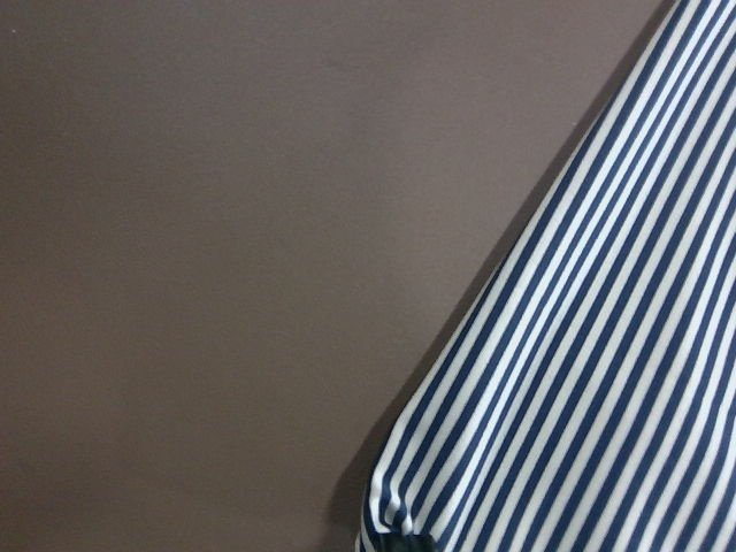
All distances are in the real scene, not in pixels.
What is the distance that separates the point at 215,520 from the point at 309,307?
74 millimetres

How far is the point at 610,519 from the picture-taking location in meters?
0.167

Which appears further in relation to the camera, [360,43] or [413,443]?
[360,43]

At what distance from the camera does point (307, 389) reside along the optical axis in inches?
6.89

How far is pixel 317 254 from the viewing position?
0.181 metres

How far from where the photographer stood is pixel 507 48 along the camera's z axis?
0.191 metres

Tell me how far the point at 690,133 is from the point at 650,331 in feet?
0.233

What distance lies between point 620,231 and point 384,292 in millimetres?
83

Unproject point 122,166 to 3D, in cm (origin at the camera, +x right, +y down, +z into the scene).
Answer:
(-8.6, -3.9, 18.6)

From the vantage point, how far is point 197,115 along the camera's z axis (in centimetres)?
18.9

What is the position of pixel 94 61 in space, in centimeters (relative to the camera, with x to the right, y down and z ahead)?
(-9.9, -7.9, 19.2)

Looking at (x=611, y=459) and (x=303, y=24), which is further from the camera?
(x=303, y=24)

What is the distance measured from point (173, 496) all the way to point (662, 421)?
159 mm

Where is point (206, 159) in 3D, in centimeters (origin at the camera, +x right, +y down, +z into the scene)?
(-5.6, -4.2, 18.6)

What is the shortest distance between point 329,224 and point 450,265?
43 millimetres

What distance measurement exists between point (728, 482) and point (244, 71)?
211 mm

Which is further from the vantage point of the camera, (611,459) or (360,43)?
(360,43)

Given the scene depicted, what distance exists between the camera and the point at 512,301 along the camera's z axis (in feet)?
0.577

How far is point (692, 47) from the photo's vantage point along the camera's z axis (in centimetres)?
18.9

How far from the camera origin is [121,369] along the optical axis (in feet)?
0.579

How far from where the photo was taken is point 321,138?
18.7cm
